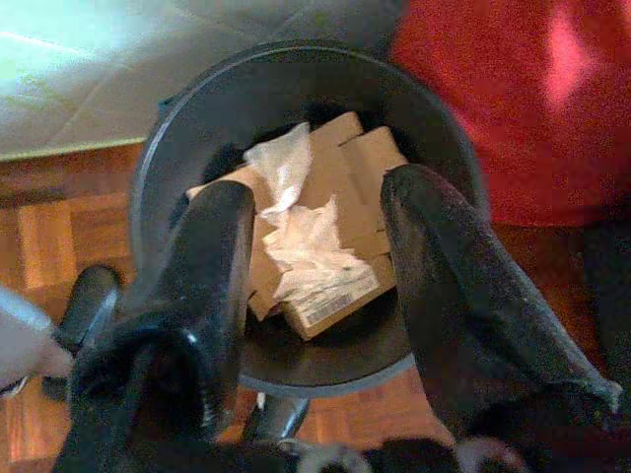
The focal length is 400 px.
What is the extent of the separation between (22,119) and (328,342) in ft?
1.471

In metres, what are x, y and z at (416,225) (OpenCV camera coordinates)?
(0.020, -0.002, 0.075)

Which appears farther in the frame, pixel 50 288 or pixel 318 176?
pixel 50 288

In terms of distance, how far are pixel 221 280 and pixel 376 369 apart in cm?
26.6

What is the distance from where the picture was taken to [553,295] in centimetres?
59.7

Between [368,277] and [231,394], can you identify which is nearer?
[231,394]

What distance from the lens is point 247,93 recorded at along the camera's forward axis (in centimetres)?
36.8

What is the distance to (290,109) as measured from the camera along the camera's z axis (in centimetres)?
40.7

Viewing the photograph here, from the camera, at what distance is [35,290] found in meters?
0.589

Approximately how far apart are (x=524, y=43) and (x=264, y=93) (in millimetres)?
224

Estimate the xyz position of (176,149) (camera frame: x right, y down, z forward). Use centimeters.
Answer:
(-11.6, -7.2, 33.8)

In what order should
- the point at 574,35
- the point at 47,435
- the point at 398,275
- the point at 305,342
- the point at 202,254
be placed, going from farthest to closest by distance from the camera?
the point at 47,435, the point at 305,342, the point at 574,35, the point at 398,275, the point at 202,254

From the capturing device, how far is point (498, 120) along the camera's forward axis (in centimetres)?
32.3

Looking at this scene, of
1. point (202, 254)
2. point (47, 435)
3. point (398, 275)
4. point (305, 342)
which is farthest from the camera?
point (47, 435)

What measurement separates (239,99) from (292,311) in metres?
0.214

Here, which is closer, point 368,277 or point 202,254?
point 202,254

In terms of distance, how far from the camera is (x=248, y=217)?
8.6cm

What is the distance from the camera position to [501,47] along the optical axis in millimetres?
259

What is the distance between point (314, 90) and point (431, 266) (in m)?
0.352

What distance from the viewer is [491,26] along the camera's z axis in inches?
9.89

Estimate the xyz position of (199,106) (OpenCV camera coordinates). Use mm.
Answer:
(-97, -109, 339)

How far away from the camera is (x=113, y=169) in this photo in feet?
1.943

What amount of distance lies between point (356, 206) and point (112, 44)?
0.276 metres
